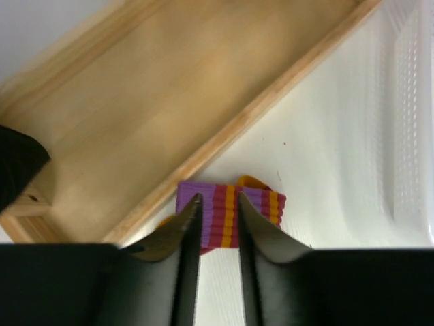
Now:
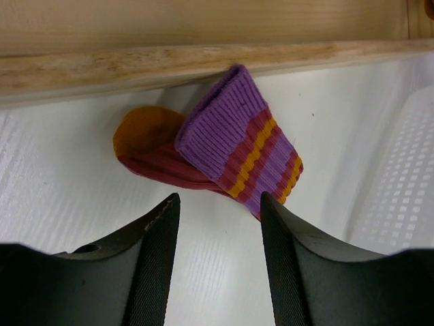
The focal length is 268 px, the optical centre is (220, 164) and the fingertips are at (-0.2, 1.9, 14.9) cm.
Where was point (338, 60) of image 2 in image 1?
[258, 114]
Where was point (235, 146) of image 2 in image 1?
[210, 220]
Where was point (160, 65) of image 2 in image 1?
[142, 212]
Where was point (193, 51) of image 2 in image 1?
[153, 194]
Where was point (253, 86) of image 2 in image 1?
[195, 185]
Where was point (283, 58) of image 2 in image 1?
[208, 153]
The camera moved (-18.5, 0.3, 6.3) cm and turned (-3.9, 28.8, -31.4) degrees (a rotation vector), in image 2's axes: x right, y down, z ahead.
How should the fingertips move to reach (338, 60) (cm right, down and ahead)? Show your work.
Match in image 1: (258, 114)
Lens distortion: small
With the camera's turn undone = (258, 114) rotated by (3.9, -28.8, 31.4) degrees = (153, 84)
Shift in x = 153 − 338 = -185 px
Pixels from centre = 153 − 220 = -67 px
Depth = (focal length × move right − pixels from centre × move ahead) ÷ shift = (268 × (-18.5) − (-67) × 6.3) ÷ (-185) = (-4958 − (-422.1)) ÷ (-185) = -4535.9 ÷ (-185) = 24.5 cm
Right of the camera = (x − centre x) × depth ÷ focal length = (338 − 220) × 24.5 ÷ 268 = 10.8 cm
Down from the camera = (y − centre y) × depth ÷ focal length = (60 − 164) × 24.5 ÷ 268 = -9.5 cm
From the fingertips = (right, down, depth) − fingertips = (10.8, -9.5, 24.5) − (-0.2, 1.9, 14.9) = (11.0, -11.4, 9.6) cm
Between the fingers? no
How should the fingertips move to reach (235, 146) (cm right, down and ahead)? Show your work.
Match in image 1: (210, 220)
Lens distortion: small
With the camera's turn undone = (210, 220) rotated by (3.9, -28.8, 31.4) degrees = (38, 154)
Shift in x = 38 − 235 = -197 px
Pixels from centre = 38 − 220 = -182 px
Depth = (focal length × move right − pixels from centre × move ahead) ÷ shift = (268 × (-18.5) − (-182) × 6.3) ÷ (-197) = (-4958 − (-1146.6)) ÷ (-197) = -3811.4 ÷ (-197) = 19.3 cm
Right of the camera = (x − centre x) × depth ÷ focal length = (235 − 220) × 19.3 ÷ 268 = 1.1 cm
Down from the camera = (y − centre y) × depth ÷ focal length = (146 − 164) × 19.3 ÷ 268 = -1.3 cm
From the fingertips = (right, down, depth) − fingertips = (1.1, -1.3, 19.3) − (-0.2, 1.9, 14.9) = (1.3, -3.2, 4.4) cm
Between the fingers? no
